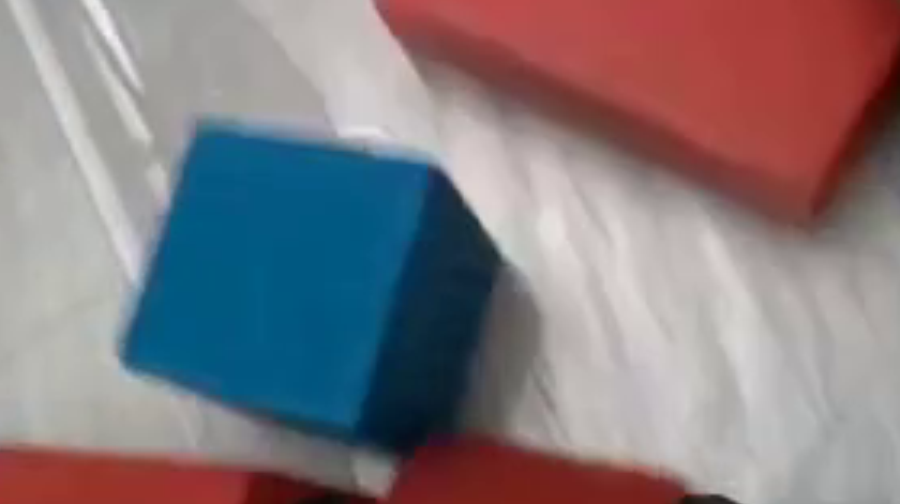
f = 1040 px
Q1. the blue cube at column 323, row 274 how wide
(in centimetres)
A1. 4.0 centimetres

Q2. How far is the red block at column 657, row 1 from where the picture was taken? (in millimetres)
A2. 119 millimetres

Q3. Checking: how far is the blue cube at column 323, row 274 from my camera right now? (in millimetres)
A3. 110 millimetres

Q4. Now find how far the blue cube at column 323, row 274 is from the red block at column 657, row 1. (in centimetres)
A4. 5.0 centimetres

